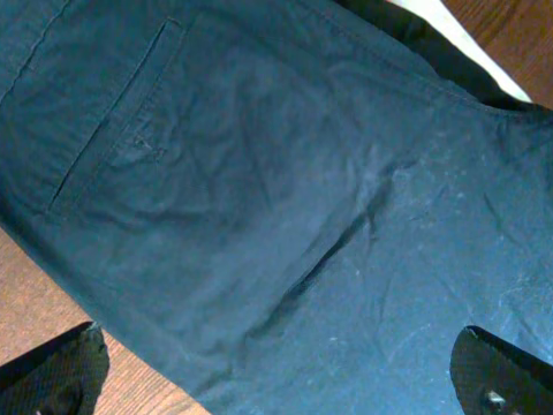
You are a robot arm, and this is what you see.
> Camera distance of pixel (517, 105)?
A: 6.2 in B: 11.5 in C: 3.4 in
B
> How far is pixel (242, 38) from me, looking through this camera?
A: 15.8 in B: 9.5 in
B
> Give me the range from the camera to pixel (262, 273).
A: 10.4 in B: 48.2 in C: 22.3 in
A
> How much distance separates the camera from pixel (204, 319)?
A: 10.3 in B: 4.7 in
A
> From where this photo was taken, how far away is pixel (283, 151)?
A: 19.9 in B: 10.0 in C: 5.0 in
B
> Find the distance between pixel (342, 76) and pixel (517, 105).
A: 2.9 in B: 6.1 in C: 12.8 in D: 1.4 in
B
